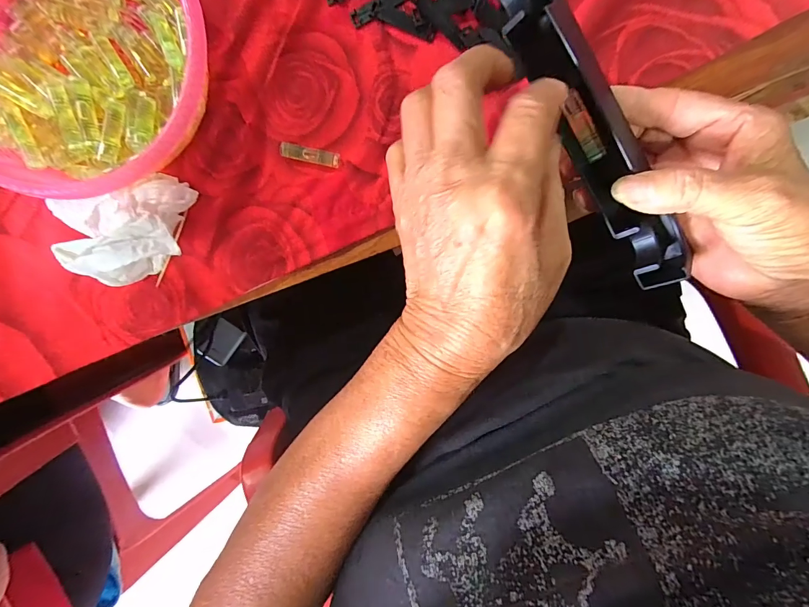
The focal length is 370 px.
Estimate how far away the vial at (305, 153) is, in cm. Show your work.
Edge pixels: (279, 148), (339, 162)
True span ≈ 4.3 cm
Span in pixels = √((339 − 279)² + (162 − 148)²) = 62 px
Depth = focal length × true span ÷ span in pixels = 370 × 4.3 ÷ 62 = 25.7 cm
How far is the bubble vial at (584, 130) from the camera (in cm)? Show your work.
Edge pixels: (569, 90), (602, 157)
True span ≈ 4.1 cm
Span in pixels = √((602 − 569)² + (157 − 90)²) = 75 px
Depth = focal length × true span ÷ span in pixels = 370 × 4.1 ÷ 75 = 20.2 cm
